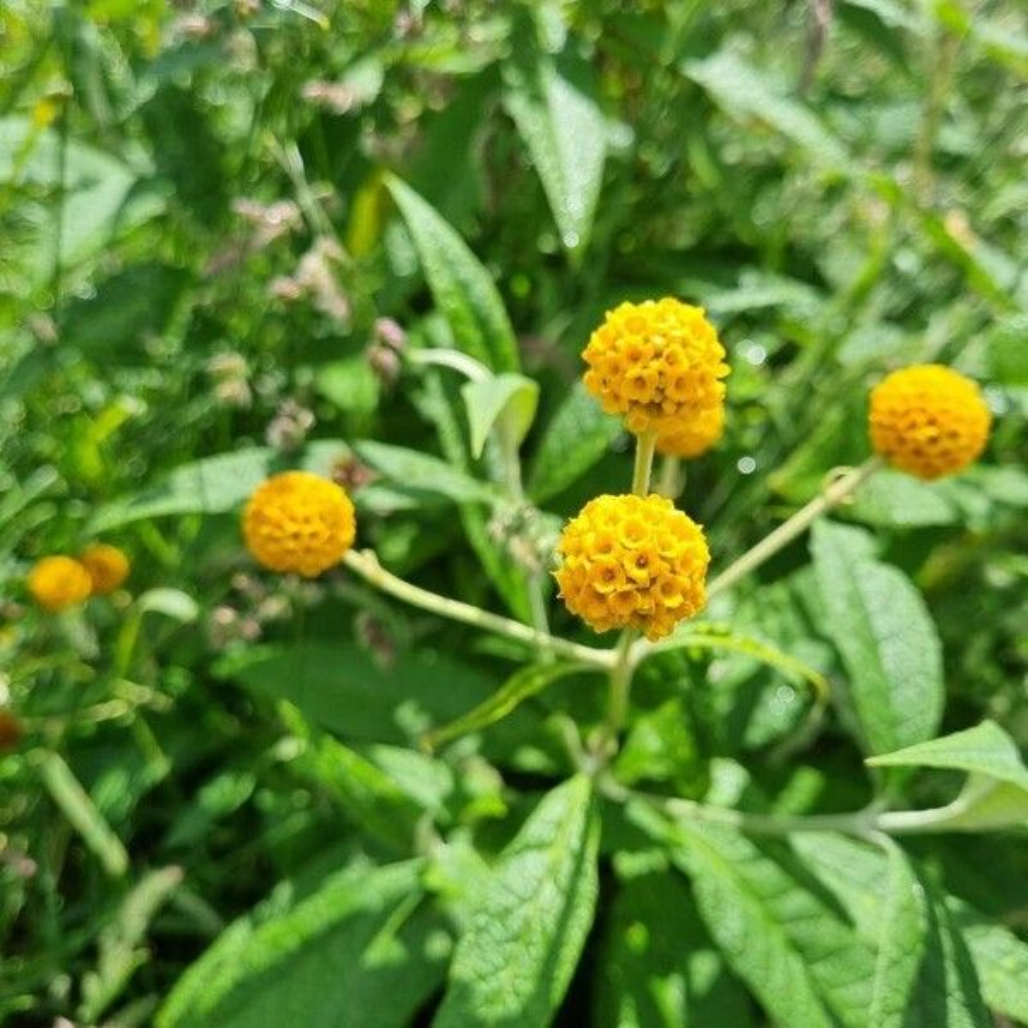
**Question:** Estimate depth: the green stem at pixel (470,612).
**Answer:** 27.3cm.

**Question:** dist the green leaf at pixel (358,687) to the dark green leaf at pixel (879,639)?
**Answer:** 8.5cm.

